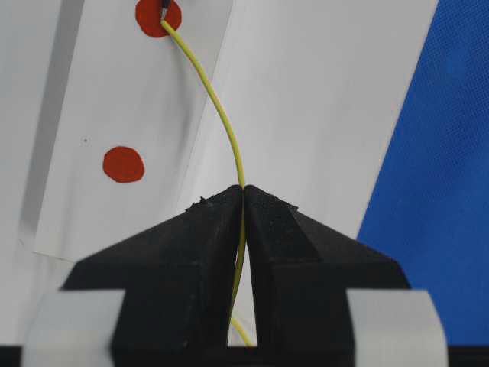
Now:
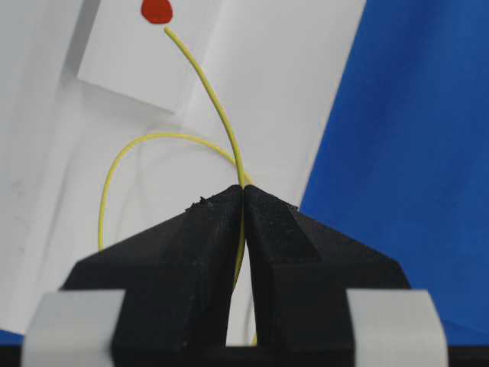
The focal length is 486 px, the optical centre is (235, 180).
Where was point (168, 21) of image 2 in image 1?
[139, 179]
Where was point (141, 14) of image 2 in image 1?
[105, 172]
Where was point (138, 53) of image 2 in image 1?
[105, 218]
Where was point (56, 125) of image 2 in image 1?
[21, 287]
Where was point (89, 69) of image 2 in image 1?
[47, 241]
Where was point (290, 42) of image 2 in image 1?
[304, 164]
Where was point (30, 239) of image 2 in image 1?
out of view
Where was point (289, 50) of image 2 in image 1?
[303, 174]
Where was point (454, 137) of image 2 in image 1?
out of view
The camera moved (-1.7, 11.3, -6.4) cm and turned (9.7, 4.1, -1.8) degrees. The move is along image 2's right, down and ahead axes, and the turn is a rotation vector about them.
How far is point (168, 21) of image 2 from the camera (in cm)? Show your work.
Match in image 1: (139, 179)
Lens distortion: small
Without the rotation = (139, 179) rotated by (-9.7, -4.1, 1.8) degrees = (99, 259)
Shift in y = 259 - 21 = 238 px
Pixels from centre = 259 - 180 = 79 px
Depth = (focal length * move down - pixels from centre * move ahead) / shift = (486 * 11.3 - 79 * (-6.4)) / 238 = (5491.8 - (-505.6)) / 238 = 5997.4 / 238 = 25.2 cm
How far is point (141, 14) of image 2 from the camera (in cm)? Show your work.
Match in image 1: (105, 172)
Lens distortion: small
Without the rotation = (105, 172) rotated by (-9.7, -4.1, 1.8) degrees = (64, 251)
Shift in y = 251 - 14 = 237 px
Pixels from centre = 251 - 180 = 71 px
Depth = (focal length * move down - pixels from centre * move ahead) / shift = (486 * 11.3 - 71 * (-6.4)) / 237 = (5491.8 - (-454.4)) / 237 = 5946.2 / 237 = 25.1 cm
